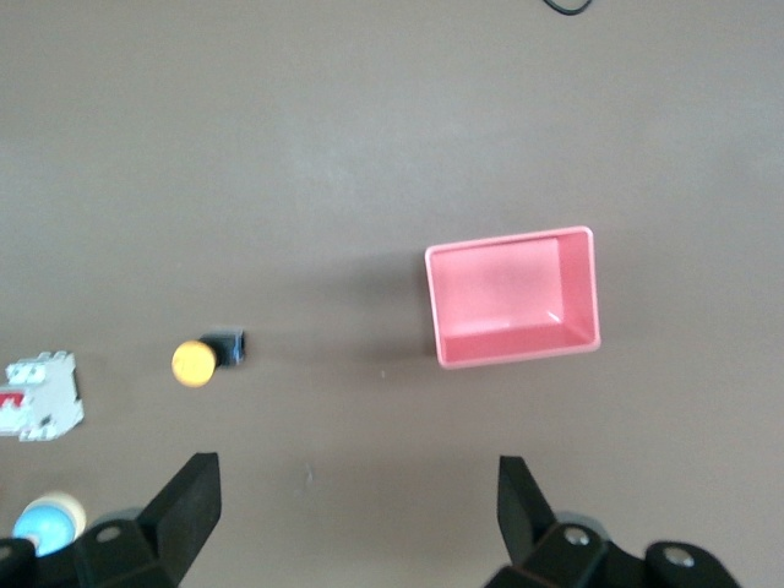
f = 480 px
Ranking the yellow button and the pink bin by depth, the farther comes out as the pink bin.
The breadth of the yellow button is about 38 millimetres.
